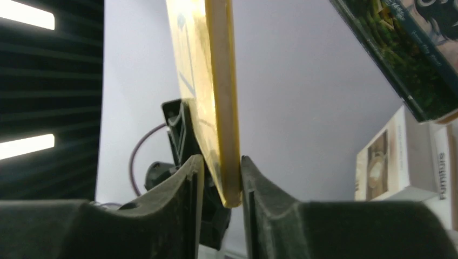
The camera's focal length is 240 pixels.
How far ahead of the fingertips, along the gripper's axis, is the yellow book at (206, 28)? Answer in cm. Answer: 2.2 centimeters.
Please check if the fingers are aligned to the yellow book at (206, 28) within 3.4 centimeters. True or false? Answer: False.
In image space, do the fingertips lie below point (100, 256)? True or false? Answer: False.
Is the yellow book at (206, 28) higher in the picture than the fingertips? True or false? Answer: True.
